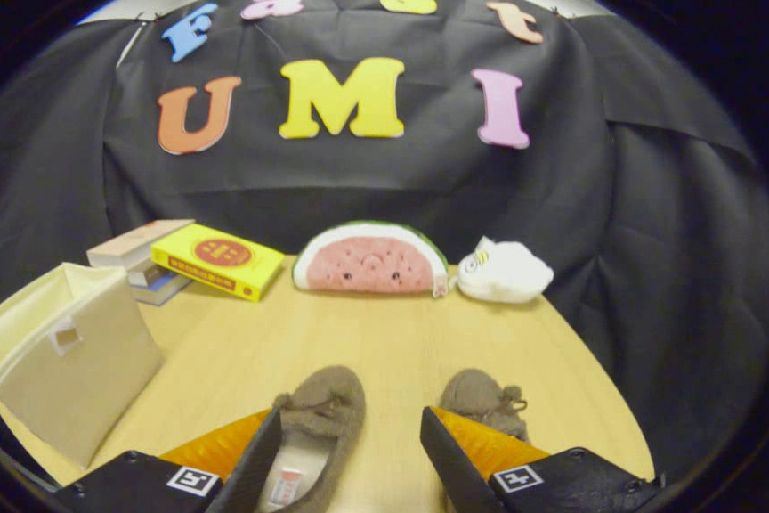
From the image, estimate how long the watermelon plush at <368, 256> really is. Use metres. close to 0.279 m
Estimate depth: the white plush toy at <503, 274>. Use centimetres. 48.7 cm or so.
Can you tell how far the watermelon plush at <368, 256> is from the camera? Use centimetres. About 52.5 cm.
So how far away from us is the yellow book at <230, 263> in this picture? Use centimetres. Estimated at 54.4 cm.
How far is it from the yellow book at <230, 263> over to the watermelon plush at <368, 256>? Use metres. 0.282 m
